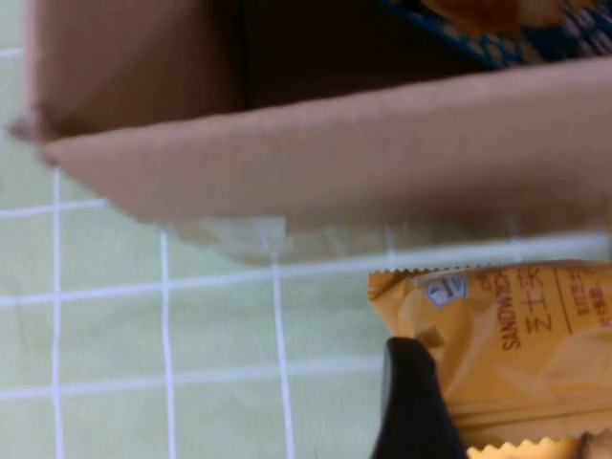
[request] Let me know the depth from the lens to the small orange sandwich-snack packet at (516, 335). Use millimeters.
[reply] 118 mm.
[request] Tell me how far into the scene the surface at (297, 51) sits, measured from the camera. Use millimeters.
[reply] 253 mm.
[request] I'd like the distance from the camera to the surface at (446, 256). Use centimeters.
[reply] 22.9 cm.
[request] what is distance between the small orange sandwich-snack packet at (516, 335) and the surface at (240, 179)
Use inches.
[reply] 2.5 in.
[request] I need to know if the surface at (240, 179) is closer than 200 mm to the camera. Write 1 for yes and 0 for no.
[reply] 1
